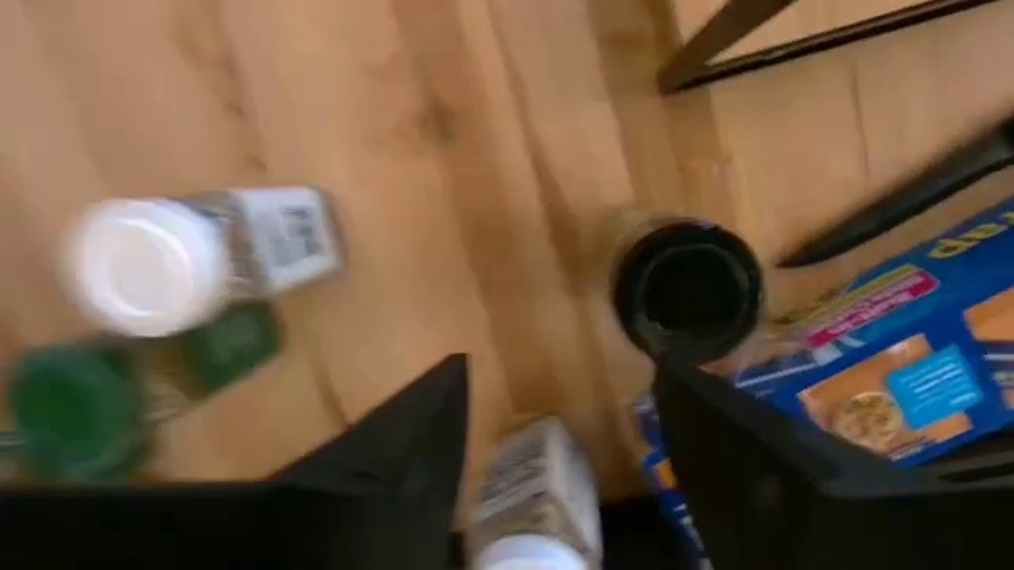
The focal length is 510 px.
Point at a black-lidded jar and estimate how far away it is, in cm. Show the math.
Pixel: (689, 288)
Endpoints: (612, 280), (762, 301)
Size in pixels = √((762 − 612)² + (301 − 280)²) = 151 px
Actual size ≈ 4.3 cm
Depth = focal length × actual size ÷ size in pixels = 510 × 4.3 ÷ 151 = 14.5 cm
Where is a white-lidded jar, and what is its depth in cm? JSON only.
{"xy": [151, 263], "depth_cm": 16.4}
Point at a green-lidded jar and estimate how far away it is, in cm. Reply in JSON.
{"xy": [72, 410], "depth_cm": 17.8}
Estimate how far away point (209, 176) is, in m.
0.264
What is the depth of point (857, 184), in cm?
23.7
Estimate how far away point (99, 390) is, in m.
0.176
